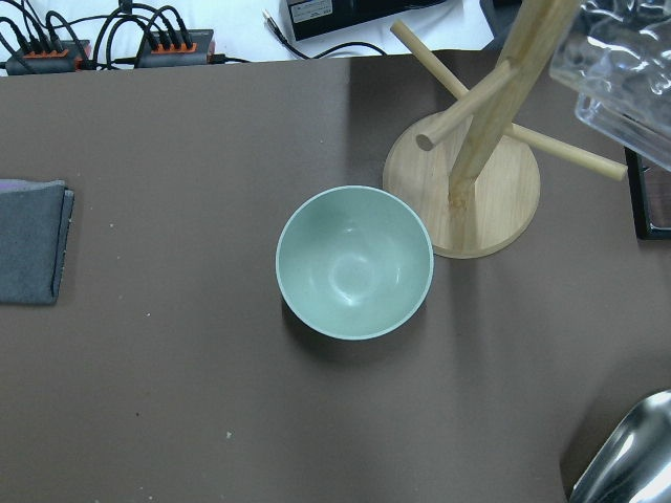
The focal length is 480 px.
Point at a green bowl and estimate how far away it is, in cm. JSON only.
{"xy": [354, 254], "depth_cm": 46.8}
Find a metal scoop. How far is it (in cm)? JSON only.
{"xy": [630, 471], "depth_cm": 40.0}
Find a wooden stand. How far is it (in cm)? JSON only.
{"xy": [469, 178], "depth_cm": 43.3}
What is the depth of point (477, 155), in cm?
38.4
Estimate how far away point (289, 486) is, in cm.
43.4
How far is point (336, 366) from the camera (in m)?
0.45
